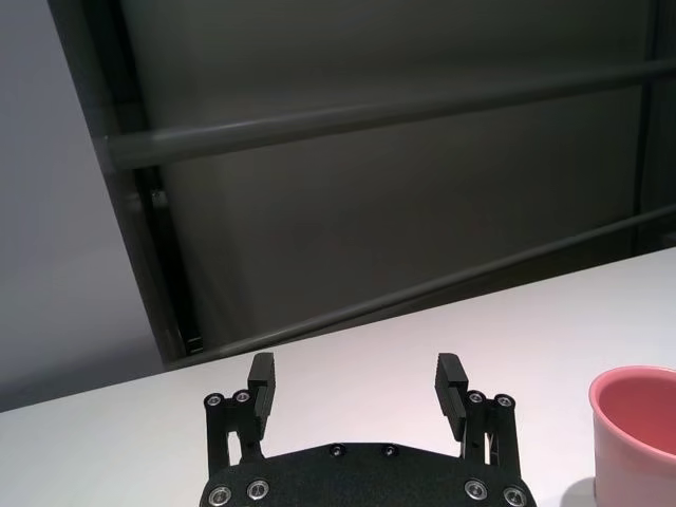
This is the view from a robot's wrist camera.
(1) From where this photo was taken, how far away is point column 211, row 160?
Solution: 0.794 metres
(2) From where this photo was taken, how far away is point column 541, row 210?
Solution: 1.154 metres
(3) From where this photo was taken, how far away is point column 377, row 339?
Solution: 0.447 metres
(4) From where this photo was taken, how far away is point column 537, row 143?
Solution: 1.087 metres
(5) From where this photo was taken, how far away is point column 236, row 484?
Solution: 0.100 metres
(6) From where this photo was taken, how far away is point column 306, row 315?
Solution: 0.958 metres
